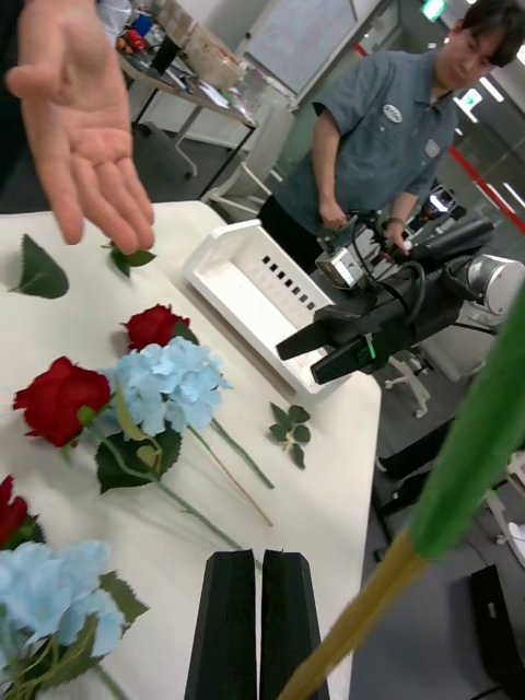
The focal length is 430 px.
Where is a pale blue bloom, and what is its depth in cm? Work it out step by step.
Location: (181, 383)
Endpoints: (129, 408), (219, 365)
Apparent size = √((219 - 129)² + (408 - 365)²) = 100 px
Actual size ≈ 11.6 cm
Depth = focal length · actual size / apparent size = 430 · 11.6 / 100 = 49.9 cm
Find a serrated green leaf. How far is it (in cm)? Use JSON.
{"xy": [38, 273], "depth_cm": 53.9}
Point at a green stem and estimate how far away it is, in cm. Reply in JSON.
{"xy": [261, 475], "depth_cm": 61.4}
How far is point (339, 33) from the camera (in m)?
4.354
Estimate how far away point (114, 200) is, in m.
0.324
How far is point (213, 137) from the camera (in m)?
4.270
